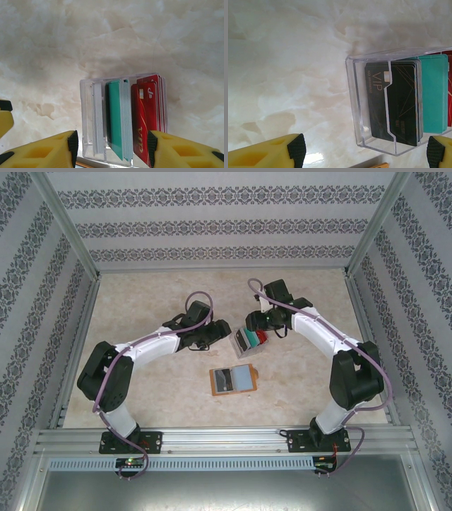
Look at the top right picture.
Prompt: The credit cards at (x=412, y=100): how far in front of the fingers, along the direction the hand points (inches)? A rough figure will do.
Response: Approx. 3 in

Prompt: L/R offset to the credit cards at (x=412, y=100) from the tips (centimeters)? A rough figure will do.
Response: 4 cm to the right

